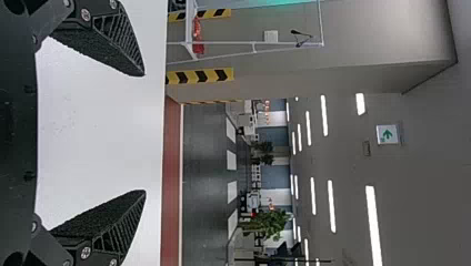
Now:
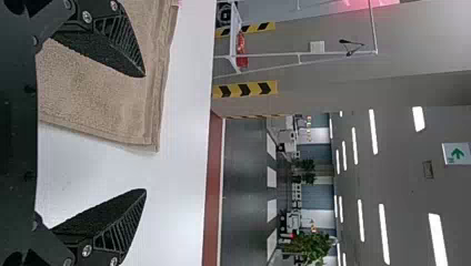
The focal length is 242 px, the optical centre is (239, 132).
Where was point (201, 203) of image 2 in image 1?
[158, 189]
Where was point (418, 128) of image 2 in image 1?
[360, 111]
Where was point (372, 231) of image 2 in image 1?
[322, 204]
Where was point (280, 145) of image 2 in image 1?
[239, 129]
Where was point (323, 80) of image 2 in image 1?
[276, 68]
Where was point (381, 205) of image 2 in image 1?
[330, 181]
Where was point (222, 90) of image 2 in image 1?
[179, 76]
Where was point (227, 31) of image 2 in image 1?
[182, 15]
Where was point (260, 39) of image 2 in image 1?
[216, 26]
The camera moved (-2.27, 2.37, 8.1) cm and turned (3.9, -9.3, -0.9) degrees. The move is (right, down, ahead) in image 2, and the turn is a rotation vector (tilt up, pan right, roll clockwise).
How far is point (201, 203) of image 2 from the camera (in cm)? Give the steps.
Match in image 1: (158, 189)
Lens distortion: small
With the camera's turn undone = (158, 189) rotated by (-3.9, 9.3, 0.9) degrees = (198, 203)
Parallax in x = 198 - 201 = -3 px, too small to triangulate
Depth ~ 52.4 cm
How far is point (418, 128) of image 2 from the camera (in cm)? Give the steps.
Match in image 1: (360, 111)
Lens distortion: small
With the camera's turn undone = (360, 111) rotated by (-3.9, 9.3, 0.9) degrees = (414, 129)
Parallax in x = 414 - 418 = -4 px, too small to triangulate
Depth ~ 354.8 cm
